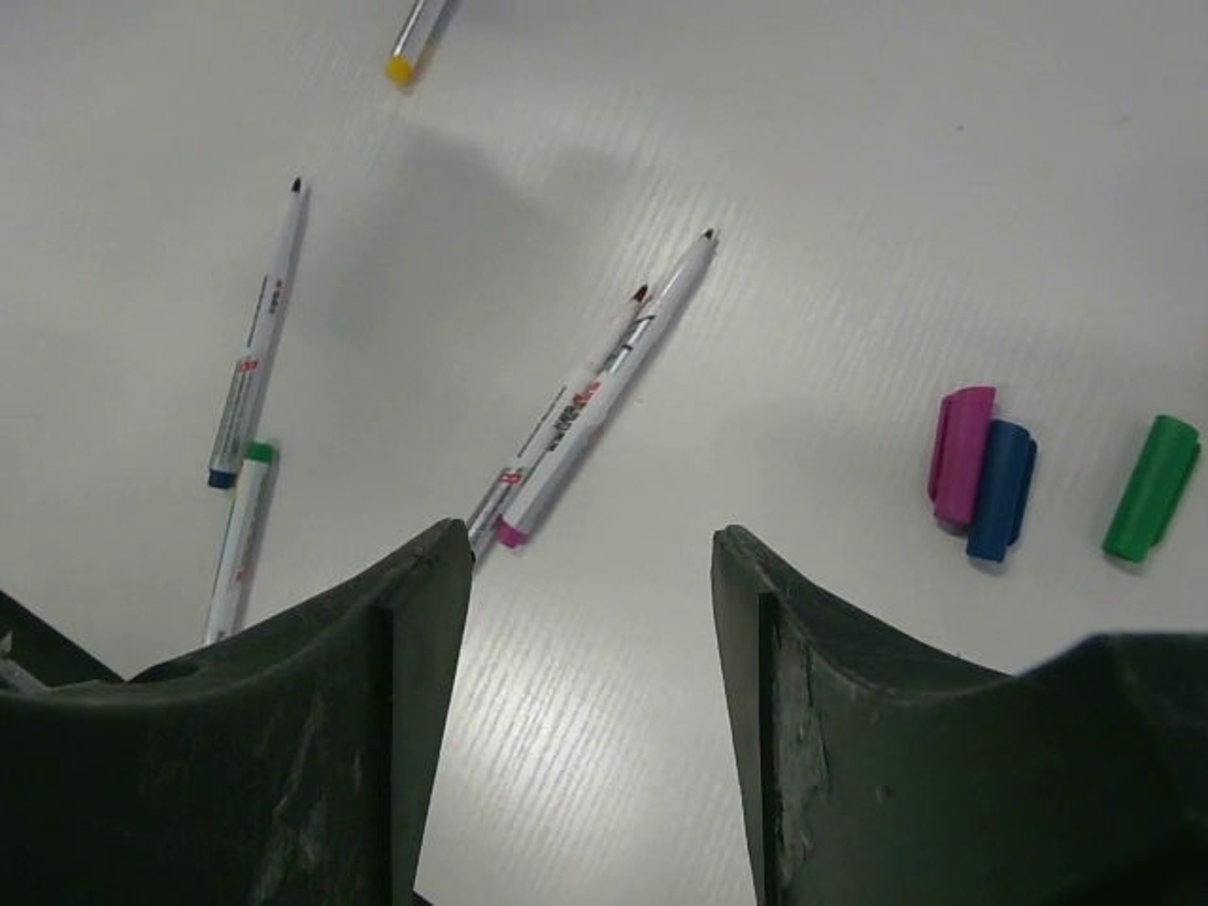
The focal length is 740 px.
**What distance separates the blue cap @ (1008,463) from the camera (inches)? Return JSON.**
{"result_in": 8.6}

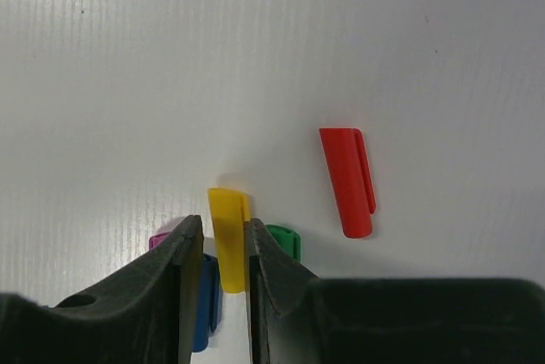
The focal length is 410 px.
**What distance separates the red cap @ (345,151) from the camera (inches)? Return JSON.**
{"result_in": 5.6}

